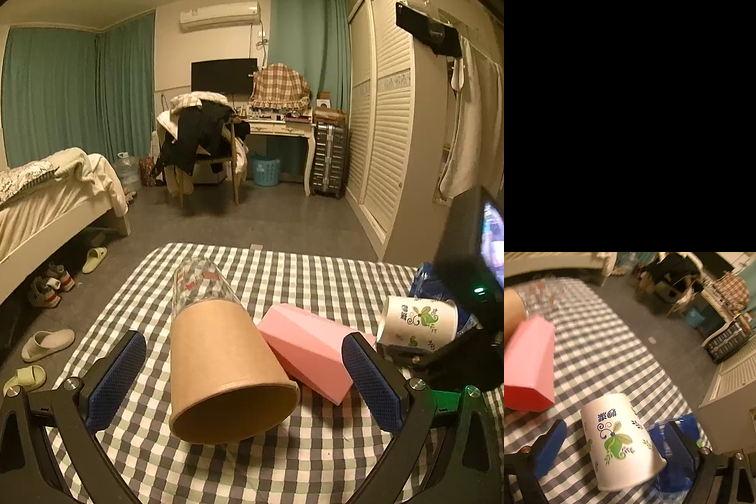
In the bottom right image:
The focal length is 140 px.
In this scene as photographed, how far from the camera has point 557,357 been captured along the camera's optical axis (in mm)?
166

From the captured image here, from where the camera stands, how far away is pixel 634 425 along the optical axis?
0.113m

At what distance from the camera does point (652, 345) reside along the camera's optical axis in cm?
121.0

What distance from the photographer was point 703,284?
1.519 m

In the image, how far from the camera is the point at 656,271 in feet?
3.694

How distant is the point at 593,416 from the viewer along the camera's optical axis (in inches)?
4.44

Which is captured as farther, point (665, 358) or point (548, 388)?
point (665, 358)

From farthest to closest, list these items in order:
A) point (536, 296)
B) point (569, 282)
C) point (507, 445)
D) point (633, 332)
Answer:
point (633, 332) > point (569, 282) > point (536, 296) > point (507, 445)

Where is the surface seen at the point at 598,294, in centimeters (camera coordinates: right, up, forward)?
(-30.5, 89.4, 123.7)

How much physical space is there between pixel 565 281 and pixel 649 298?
6.028 ft

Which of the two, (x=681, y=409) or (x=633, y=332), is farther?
(x=633, y=332)

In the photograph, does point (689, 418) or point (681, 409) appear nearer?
point (689, 418)

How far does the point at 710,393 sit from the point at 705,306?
158.7 centimetres

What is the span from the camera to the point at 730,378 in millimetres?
1218

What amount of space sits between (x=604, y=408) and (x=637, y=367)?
0.127 meters

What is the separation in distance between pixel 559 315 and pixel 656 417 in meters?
0.236

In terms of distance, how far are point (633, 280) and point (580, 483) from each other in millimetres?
2569

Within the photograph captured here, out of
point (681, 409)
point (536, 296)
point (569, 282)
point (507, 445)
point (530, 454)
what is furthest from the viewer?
point (569, 282)

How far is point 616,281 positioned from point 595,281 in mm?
390

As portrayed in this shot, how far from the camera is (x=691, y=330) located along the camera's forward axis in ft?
6.365

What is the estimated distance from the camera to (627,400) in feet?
0.437

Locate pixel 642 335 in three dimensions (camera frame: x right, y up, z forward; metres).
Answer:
(0.118, 0.388, 1.214)

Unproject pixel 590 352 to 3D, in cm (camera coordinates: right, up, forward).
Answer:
(-5.8, 3.8, 19.6)
